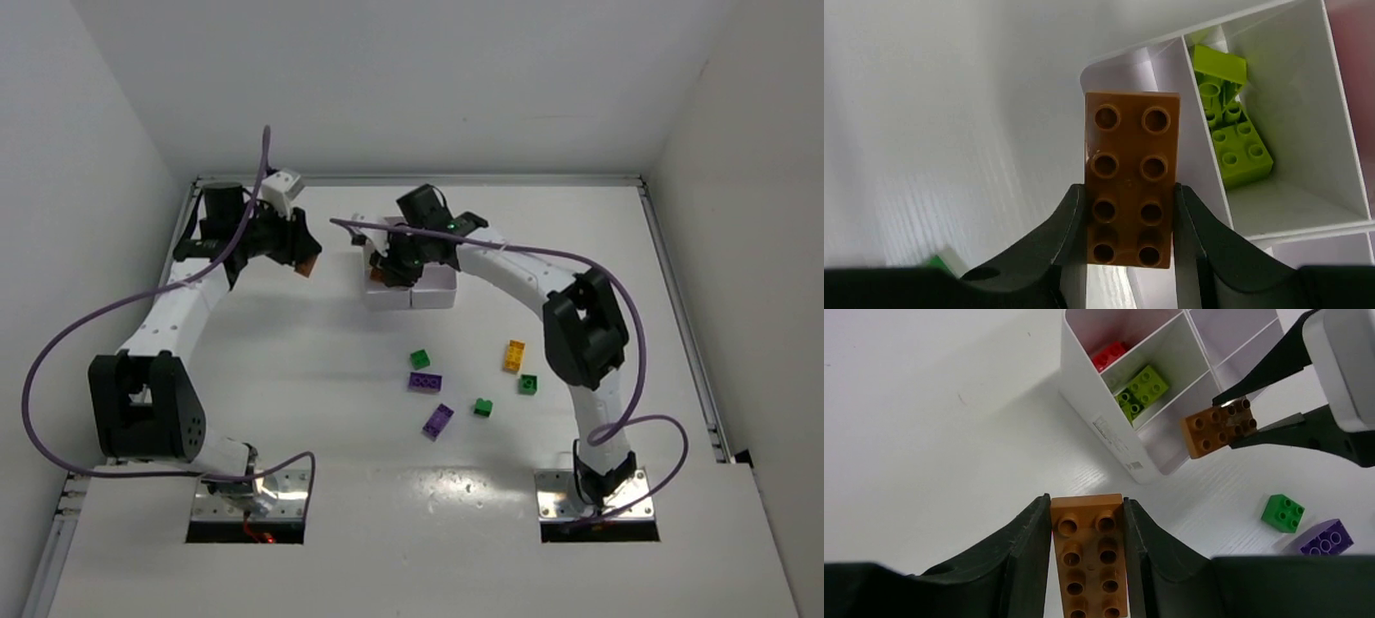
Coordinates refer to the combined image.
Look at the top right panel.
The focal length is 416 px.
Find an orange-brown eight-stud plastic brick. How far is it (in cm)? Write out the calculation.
Location: (1132, 177)
Edges: (1128, 265), (1132, 93)
Size in the image = sqrt((1132 - 1128)**2 + (265 - 93)**2) = 172 px
True size ~ 5.6 cm
Distance = focal length * true size / size in the image = 416 * 5.6 / 172 = 13.5 cm
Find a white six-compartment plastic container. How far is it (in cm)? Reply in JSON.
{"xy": [1296, 142], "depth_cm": 20.8}
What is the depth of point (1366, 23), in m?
0.20
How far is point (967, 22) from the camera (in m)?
0.24
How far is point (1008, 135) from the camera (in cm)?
25.3
